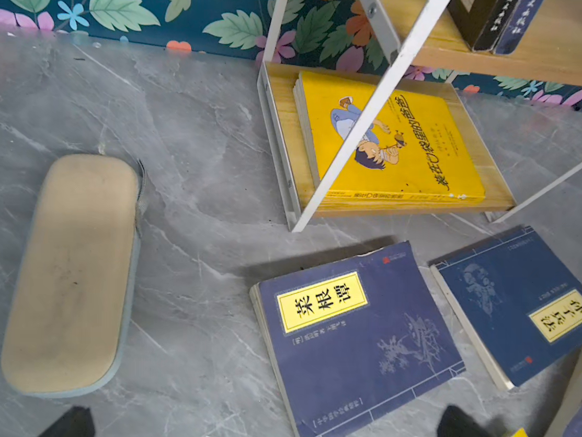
Input: As the camera sees it, are both 'the gripper isn't right of the navy book at pixel (362, 350)' and 'the navy book at pixel (362, 350) isn't left of the gripper' true?
[A] no [B] yes
Output: [B]
Input: Would a sideways shift to the camera's right take the gripper away from or toward the navy book at pixel (362, 350)?
[A] away from [B] toward
Output: [B]
Input: Calling sorted(objects, key=lambda o: o.y) on pixel coordinates with y pointing down, which is first, the navy book at pixel (362, 350) or the yellow book at pixel (411, 163)?
[A] the yellow book [B] the navy book
Output: [A]
Input: In which direction, left or right, would the yellow book at pixel (411, 163) travel across the frame if it were brought toward the middle?
[A] left [B] right
Output: [A]
